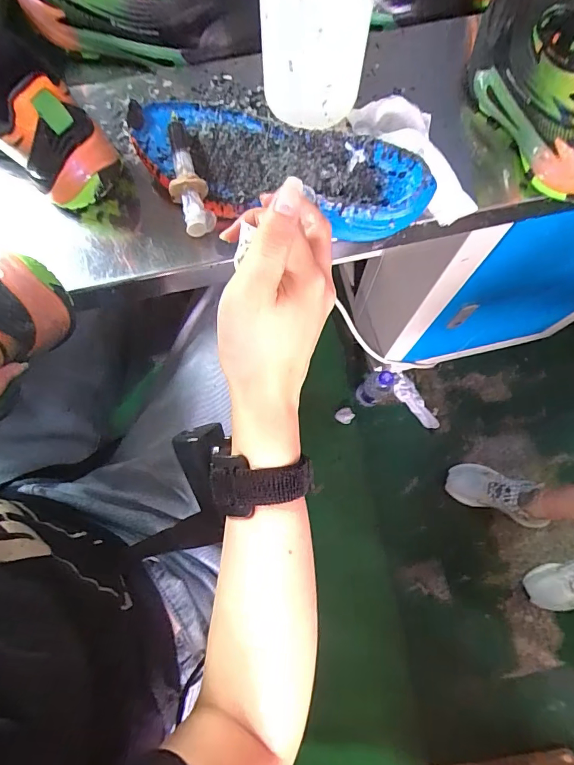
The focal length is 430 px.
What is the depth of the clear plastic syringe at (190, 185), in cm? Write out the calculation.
Edge pixels: (169, 123), (211, 232)
True size: about 10.2 cm
Apparent size = sqrt((211 - 169)^2 + (232 - 123)^2) = 117 px
Distance from the camera = focal length * true size / apparent size = 430 * 10.2 / 117 = 37.5 cm
